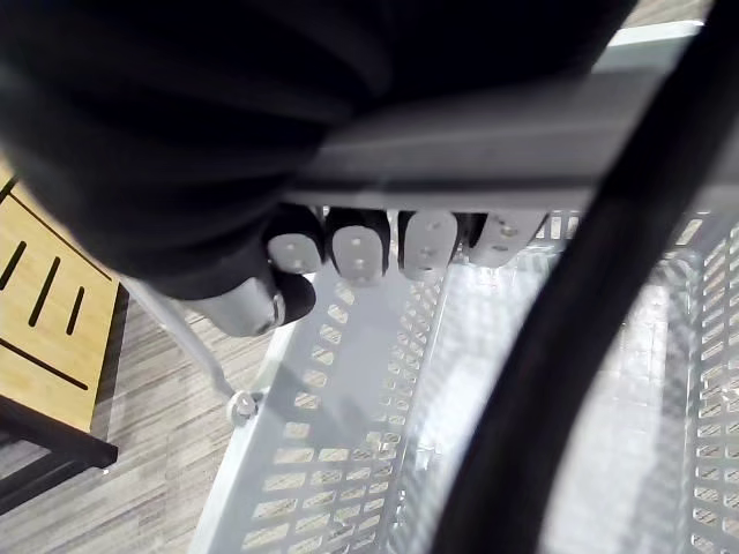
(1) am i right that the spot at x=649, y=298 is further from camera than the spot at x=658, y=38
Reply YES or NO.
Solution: YES
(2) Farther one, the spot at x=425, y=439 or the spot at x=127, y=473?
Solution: the spot at x=127, y=473
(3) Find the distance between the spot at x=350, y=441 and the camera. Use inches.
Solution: 10.0 in
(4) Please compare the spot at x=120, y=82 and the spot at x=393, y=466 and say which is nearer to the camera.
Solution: the spot at x=120, y=82
